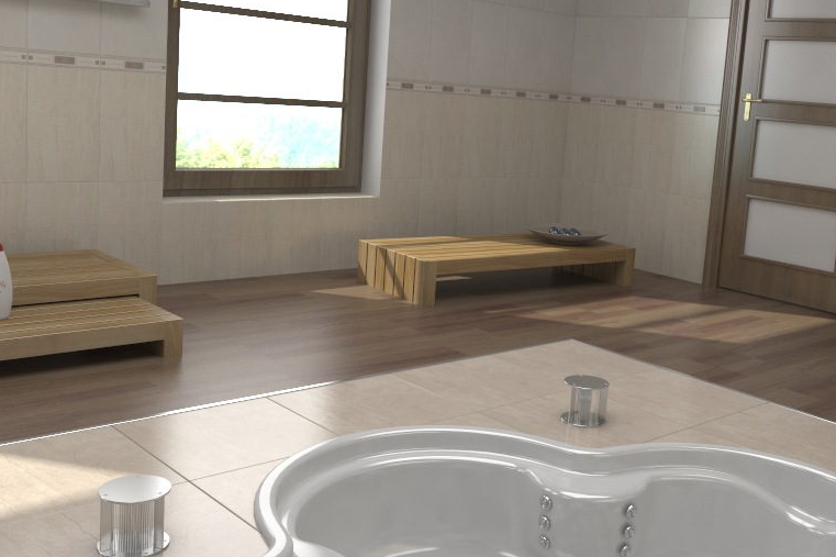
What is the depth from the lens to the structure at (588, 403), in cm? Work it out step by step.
Opposite edges: (585, 375), (585, 426)
Real span across the line of sight ≈ 17.0 cm
Apparent span = 426 − 375 = 51 px
Focal length ≈ 970 px
Distance = focal length × real span ÷ apparent span = 970 × 17.0 ÷ 51 = 323.3 cm
